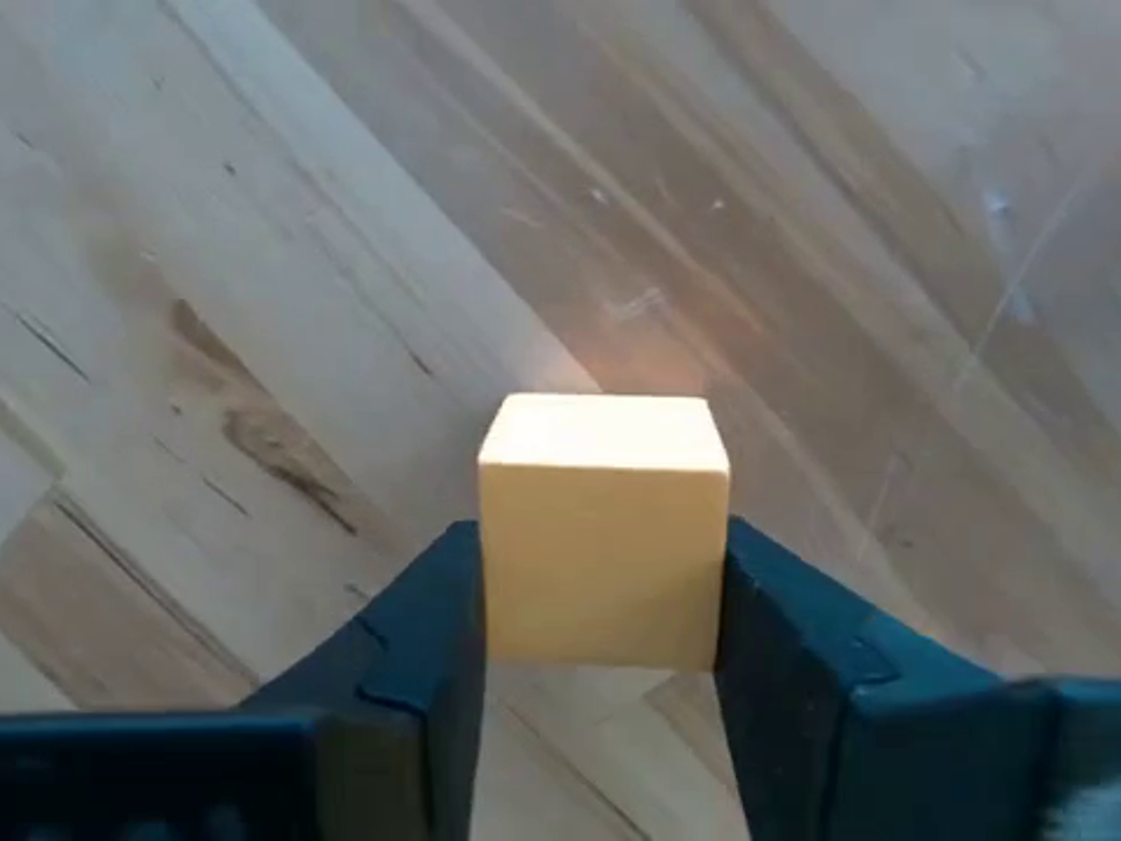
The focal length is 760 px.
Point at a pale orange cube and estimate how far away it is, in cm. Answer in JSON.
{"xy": [603, 466], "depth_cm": 9.1}
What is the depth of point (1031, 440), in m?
0.11
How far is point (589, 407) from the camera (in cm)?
11.1
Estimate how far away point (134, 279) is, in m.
0.13
